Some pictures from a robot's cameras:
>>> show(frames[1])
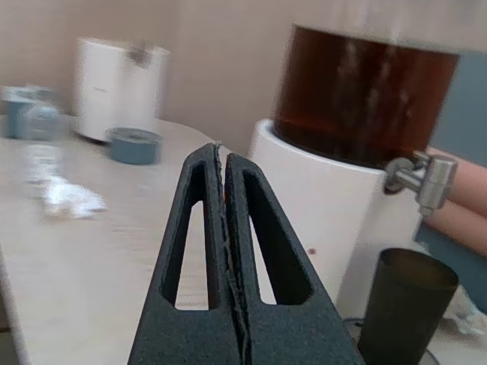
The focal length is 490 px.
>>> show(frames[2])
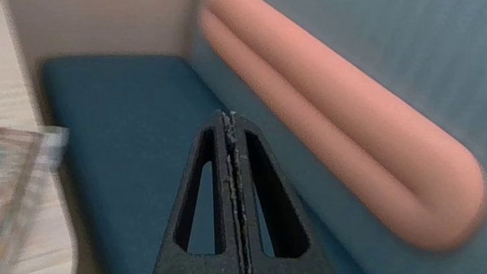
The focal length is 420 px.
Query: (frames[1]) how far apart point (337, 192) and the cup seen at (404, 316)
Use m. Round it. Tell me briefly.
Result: Around 0.14m, point to point.
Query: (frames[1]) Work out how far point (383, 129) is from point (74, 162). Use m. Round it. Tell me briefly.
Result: 0.77m or so.
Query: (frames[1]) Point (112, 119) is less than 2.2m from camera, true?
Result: Yes.
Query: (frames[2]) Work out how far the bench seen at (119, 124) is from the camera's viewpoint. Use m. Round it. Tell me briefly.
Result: I'd say 1.15m.
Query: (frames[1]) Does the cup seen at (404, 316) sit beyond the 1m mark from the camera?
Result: No.
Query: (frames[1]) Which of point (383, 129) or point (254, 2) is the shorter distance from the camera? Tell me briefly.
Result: Point (383, 129) sits closer.
